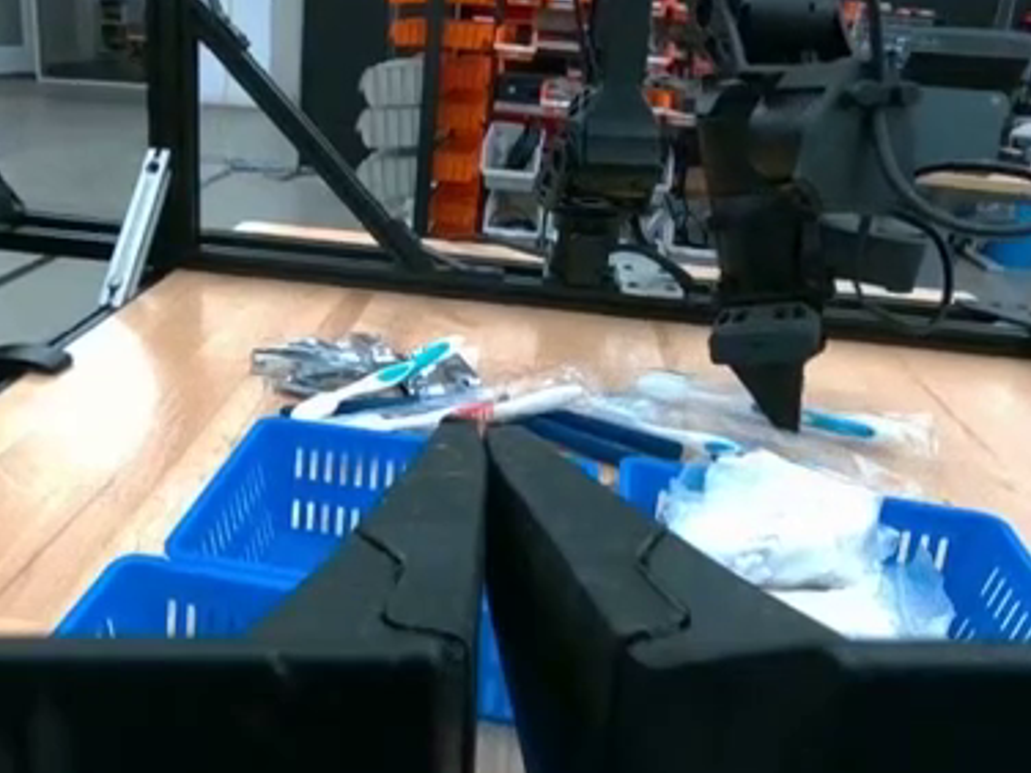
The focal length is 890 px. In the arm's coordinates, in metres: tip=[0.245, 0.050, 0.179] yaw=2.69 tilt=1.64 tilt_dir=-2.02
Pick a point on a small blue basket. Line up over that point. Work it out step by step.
Small blue basket: at (1007, 601)
Going straight down, the gripper lands: below the image
Error right in the image ≈ 0.224 m
Error up in the image ≈ 0.176 m
Image right, in the arm's axes = (cos(yaw), sin(yaw)) = (cos(2.69), sin(2.69)) = (-0.900, 0.436)
Image up, in the arm's axes = (-sin(yaw), cos(yaw)) = (-0.436, -0.900)
Move = error right × image right + error up × image up = 0.224 × (-0.900, 0.436) + 0.176 × (-0.436, -0.900) = (-0.278, -0.061) m
Goal = tip + move = (0.245, 0.050) + (-0.278, -0.061) = (-0.033, -0.011) m
Distance to move = √((-0.278)² + (-0.061)²) = 0.285 m
Already lined up (within 0.02 m)? 0.285 ≥ 0.02, so no
